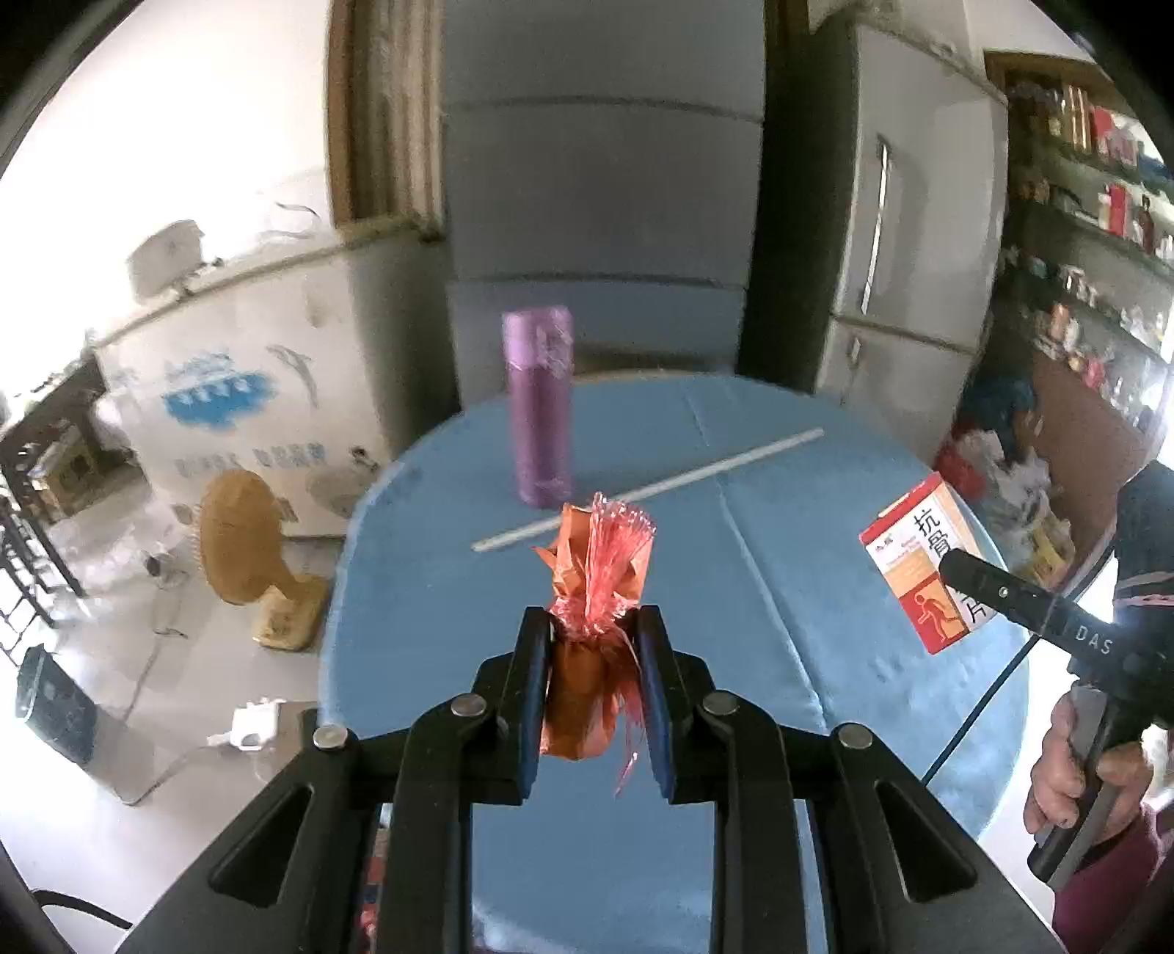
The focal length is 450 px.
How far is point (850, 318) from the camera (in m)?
0.815
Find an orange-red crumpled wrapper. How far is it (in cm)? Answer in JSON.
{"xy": [588, 661], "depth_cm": 11.2}
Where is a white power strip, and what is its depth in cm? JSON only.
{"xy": [254, 723], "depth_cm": 61.2}
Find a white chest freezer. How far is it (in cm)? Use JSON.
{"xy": [243, 390], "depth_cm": 87.5}
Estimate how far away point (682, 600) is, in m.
0.413
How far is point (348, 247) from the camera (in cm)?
72.4
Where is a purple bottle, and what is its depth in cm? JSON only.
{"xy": [540, 408], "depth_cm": 43.4}
